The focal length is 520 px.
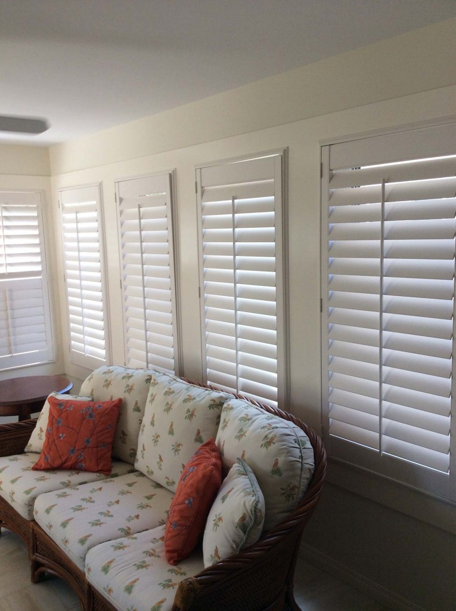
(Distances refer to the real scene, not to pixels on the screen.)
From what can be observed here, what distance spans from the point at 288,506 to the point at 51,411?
59.8 inches

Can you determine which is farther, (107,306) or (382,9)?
(107,306)

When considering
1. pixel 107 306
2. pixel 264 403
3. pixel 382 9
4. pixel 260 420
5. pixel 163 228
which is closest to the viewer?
pixel 382 9

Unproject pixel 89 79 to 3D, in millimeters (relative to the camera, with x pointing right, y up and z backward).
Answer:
(-652, 1067, -2471)

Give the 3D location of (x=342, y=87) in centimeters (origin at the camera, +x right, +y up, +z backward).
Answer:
(49, 93, -224)

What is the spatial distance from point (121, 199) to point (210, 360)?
133cm

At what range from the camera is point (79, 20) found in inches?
71.8

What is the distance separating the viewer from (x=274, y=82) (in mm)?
2523

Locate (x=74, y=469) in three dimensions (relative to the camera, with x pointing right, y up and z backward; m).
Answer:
(-0.80, -0.86, -2.75)

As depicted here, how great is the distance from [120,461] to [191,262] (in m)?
1.21

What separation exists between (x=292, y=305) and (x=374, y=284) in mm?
494

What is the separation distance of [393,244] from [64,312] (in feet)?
10.7

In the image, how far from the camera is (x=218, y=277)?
2.95 metres

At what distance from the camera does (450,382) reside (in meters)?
1.97

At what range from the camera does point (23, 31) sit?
6.26 ft

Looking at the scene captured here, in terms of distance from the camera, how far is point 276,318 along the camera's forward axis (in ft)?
8.61

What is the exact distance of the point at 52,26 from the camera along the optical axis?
6.13 feet

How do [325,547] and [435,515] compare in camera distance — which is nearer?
[435,515]

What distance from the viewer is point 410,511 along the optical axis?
2.16 meters

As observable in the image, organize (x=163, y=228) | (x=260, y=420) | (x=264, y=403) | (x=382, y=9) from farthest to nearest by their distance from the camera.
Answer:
(x=163, y=228) > (x=264, y=403) > (x=260, y=420) > (x=382, y=9)

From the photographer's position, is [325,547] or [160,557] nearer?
[160,557]

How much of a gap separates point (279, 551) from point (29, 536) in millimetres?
1336

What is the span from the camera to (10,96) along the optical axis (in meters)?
2.77
